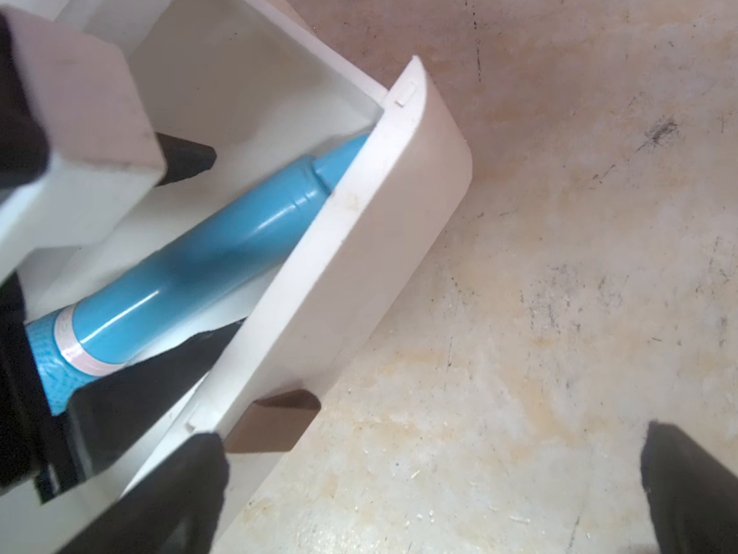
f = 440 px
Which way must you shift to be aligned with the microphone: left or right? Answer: left
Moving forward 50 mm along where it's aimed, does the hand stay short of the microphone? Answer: yep
